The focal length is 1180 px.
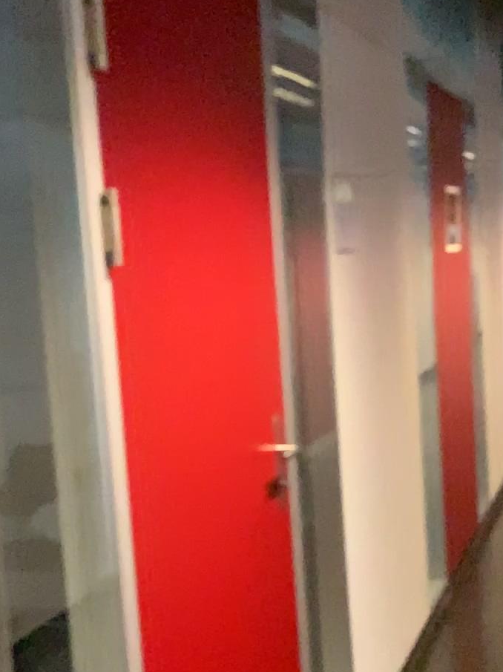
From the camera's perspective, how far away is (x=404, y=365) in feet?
13.8

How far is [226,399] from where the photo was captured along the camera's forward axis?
2411mm

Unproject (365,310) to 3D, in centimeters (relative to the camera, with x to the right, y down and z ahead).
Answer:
(34, -8, 363)

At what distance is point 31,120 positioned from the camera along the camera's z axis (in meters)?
1.81

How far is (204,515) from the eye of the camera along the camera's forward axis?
7.38ft

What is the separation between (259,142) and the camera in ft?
8.90

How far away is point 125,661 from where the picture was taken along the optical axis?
1.87 m

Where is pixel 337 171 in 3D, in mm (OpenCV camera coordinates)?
(238, -459, 3359)

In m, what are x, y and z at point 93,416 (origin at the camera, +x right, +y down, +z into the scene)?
(-0.25, 0.13, 1.84)

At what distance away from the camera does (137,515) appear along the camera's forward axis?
1.92m

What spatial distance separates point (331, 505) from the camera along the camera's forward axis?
326cm

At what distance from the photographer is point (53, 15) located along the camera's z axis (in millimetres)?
1794
